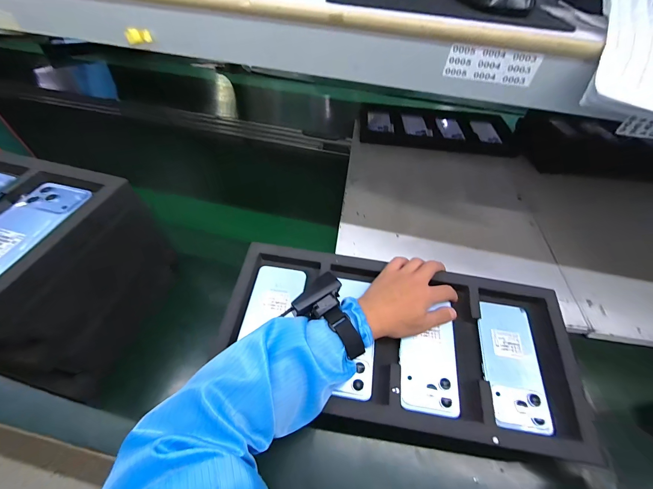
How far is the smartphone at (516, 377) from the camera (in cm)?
37.8
